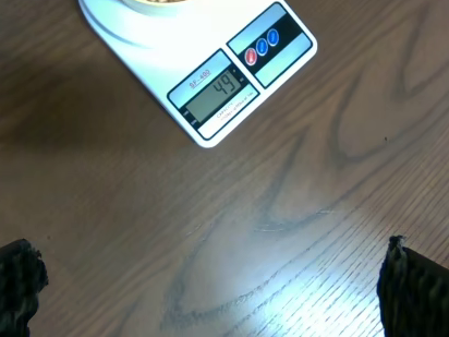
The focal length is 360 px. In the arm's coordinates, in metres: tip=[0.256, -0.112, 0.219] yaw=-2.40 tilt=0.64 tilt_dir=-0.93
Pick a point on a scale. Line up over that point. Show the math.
Scale: pixel (189, 53)
Spot straight below the gripper: (192, 224)
Gap right in the picture: about -0.007 m
Gap up in the picture: about 0.150 m
Picture right, in the arm's axes = (cos(yaw), sin(yaw)) = (cos(-2.40), sin(-2.40)) = (-0.737, -0.675)
Picture up, in the arm's axes = (-sin(yaw), cos(yaw)) = (0.675, -0.737)
Move = gap right * picture right + gap up * picture up = -0.007 * (-0.737, -0.675) + 0.150 * (0.675, -0.737) = (0.106, -0.106) m
New position = tip + move = (0.256, -0.112) + (0.106, -0.106) = (0.362, -0.218) m
Length of the move = sqrt(0.106^2 + (-0.106)^2) = 0.150 m
Lined up to begin with (within 0.02 m)? 0.150 >= 0.02, so no
